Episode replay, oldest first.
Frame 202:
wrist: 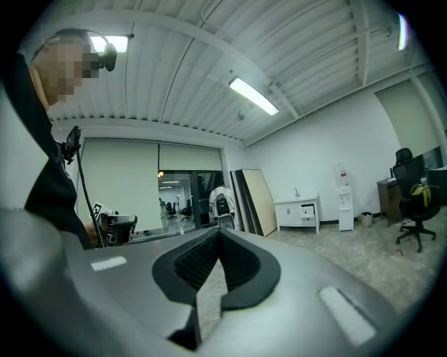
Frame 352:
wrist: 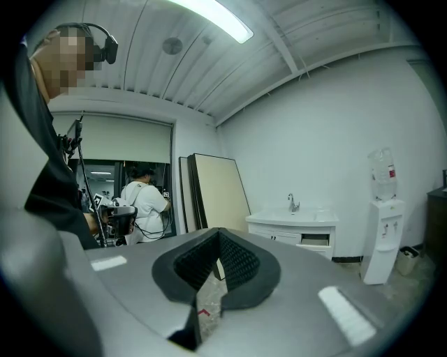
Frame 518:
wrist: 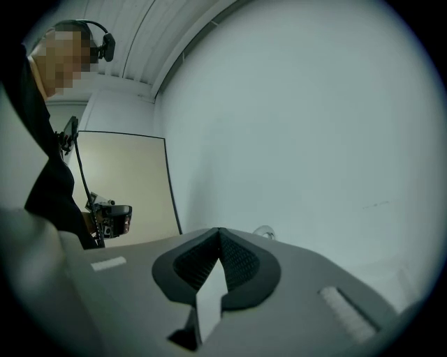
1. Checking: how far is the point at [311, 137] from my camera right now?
Approximately 0.27 m
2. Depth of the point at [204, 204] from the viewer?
Approximately 0.63 m
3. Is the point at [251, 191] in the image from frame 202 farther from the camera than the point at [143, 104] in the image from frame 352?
Yes
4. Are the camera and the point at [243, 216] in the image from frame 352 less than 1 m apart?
No
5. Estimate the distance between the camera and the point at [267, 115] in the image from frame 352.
Approximately 1.65 m
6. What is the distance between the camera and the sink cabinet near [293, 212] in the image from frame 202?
Approximately 2.14 m
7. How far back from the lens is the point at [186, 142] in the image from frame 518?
Approximately 0.78 m
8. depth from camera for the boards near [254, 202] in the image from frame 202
Approximately 2.60 m
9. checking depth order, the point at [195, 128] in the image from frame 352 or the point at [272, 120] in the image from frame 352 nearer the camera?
The point at [272, 120] in the image from frame 352
